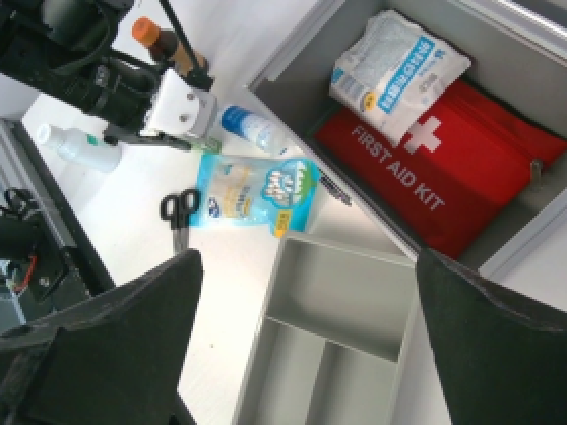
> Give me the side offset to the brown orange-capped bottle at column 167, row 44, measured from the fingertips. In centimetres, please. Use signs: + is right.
-17.3
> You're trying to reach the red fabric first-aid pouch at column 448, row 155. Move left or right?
right
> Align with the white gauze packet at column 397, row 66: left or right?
right
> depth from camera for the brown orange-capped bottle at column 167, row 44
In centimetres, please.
45.8
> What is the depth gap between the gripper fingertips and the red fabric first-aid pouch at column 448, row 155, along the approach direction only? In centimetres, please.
15.9
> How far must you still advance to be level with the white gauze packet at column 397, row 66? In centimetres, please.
23.1
